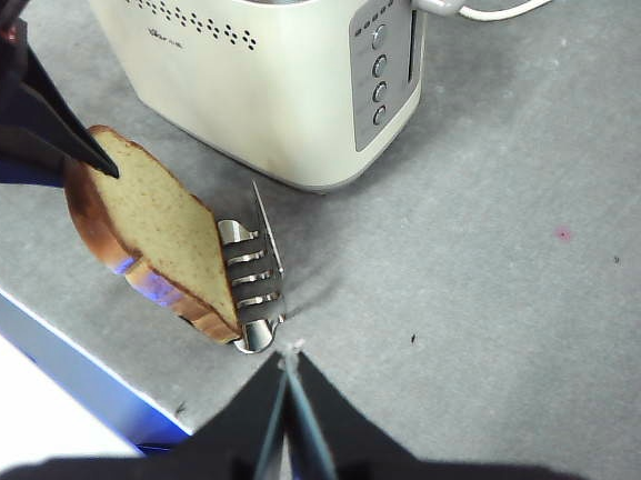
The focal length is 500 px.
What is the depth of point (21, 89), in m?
0.219
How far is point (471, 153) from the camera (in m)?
0.402
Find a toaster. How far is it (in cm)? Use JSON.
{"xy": [299, 88], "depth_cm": 29.8}
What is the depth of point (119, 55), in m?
0.409
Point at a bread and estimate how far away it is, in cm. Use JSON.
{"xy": [150, 230], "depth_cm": 27.9}
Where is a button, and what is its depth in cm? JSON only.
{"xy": [378, 38], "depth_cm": 29.9}
